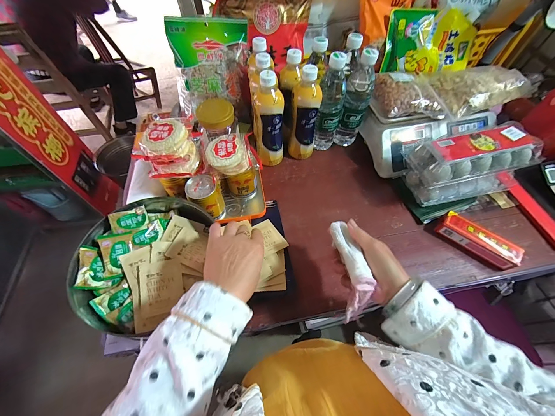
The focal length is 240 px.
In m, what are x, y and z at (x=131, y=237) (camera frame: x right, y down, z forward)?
(-0.245, 0.050, 0.398)

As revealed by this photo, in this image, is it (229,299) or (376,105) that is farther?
(376,105)

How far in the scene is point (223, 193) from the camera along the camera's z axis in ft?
1.742

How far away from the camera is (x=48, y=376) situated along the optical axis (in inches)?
42.88

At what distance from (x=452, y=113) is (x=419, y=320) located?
43.9 centimetres

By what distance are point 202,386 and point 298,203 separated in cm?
36.1

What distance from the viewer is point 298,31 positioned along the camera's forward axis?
0.551 m

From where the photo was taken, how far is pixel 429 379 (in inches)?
6.67

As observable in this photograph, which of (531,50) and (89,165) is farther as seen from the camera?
(89,165)

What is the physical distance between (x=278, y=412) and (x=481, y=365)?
0.723 ft

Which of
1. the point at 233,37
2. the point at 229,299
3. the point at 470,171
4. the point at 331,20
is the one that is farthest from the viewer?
the point at 331,20

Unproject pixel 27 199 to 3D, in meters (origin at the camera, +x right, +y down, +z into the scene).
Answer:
(-1.177, -0.039, 1.122)

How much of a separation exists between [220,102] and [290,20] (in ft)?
0.904

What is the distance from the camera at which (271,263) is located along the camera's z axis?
427 mm

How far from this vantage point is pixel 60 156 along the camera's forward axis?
1.012m

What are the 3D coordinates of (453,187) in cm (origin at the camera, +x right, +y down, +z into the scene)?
(34.6, -3.9, 46.7)

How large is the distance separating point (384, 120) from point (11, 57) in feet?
4.053

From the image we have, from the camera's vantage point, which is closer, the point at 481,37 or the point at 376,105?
the point at 376,105

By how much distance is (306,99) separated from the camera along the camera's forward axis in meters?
0.461

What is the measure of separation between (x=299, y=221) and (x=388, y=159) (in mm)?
245

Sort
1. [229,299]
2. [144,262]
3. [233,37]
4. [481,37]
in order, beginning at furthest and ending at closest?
[481,37]
[233,37]
[144,262]
[229,299]

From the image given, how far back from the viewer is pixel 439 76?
0.530m

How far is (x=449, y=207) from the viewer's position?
49.4 cm
